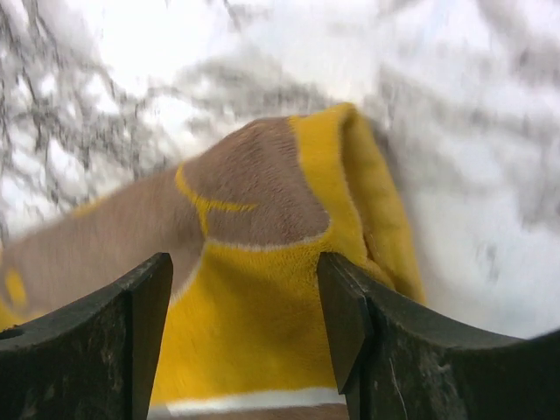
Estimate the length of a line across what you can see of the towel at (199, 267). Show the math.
Physical size ≈ 10.9 cm
Endpoints: (154, 175), (260, 391)
Size in pixels = √((260 - 154)² + (391 - 175)²) = 241 px
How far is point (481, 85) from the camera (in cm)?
12.8
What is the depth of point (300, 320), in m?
0.152
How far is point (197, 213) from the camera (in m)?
0.162
